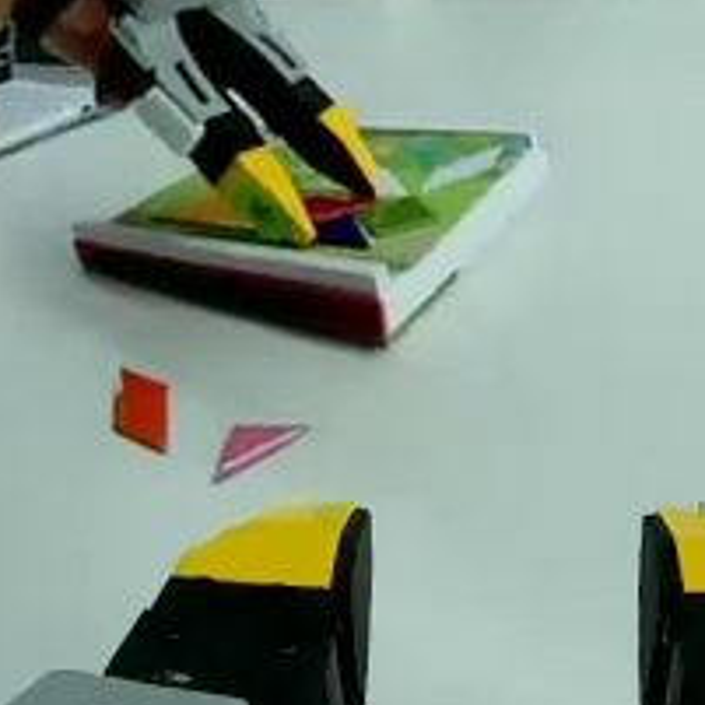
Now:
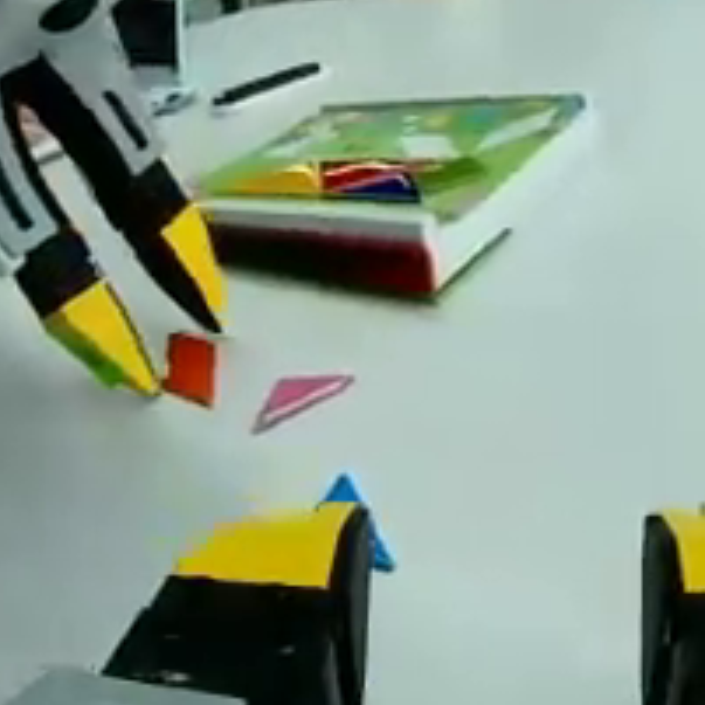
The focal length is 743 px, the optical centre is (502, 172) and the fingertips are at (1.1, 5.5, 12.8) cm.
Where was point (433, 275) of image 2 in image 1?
[385, 322]
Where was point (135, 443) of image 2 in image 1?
[90, 487]
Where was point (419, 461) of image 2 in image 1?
[390, 499]
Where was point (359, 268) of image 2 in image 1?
[310, 312]
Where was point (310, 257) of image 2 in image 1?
[259, 299]
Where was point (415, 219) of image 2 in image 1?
[367, 268]
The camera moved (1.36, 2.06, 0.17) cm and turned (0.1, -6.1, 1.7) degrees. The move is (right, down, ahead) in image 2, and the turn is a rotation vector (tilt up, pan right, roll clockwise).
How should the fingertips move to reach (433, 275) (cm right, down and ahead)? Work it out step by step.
Match in image 1: (385, 322)
Lens distortion: small
Without the rotation = (385, 322) rotated by (-0.1, 6.1, -1.7) degrees = (469, 324)
Shift in y = 324 − 275 = 49 px
Pixels from centre = 324 − 172 = 152 px
Depth = (focal length × move down − pixels from centre × move ahead) / shift = (743 × 2.06 − 152 × 0.17) / 49 = (1530.58 − 25.84) / 49 = 1504.74 / 49 = 30.7 cm
Right of the camera = (x − centre x) × depth / focal length = (433 − 502) × 30.7 / 743 = -2.9 cm
Down from the camera = (y − centre y) × depth / focal length = (275 − 172) × 30.7 / 743 = 4.3 cm
From the fingertips = (right, down, depth) − fingertips = (-2.9, 4.3, 30.7) − (1.1, 5.5, 12.8) = (-4.0, -1.2, 17.9) cm
Between the fingers? no
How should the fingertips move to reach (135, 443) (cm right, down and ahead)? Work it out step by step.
Match in image 1: (90, 487)
Lens distortion: too large to triangulate
Depth by eye ≈ 22.4 cm
Right of the camera ≈ -12.8 cm
Down from the camera ≈ 9.5 cm
From the fingertips = (right, down, depth) − fingertips = (-12.8, 9.5, 22.4) − (1.1, 5.5, 12.8) = (-13.9, 4.0, 9.6) cm
Between the fingers? no
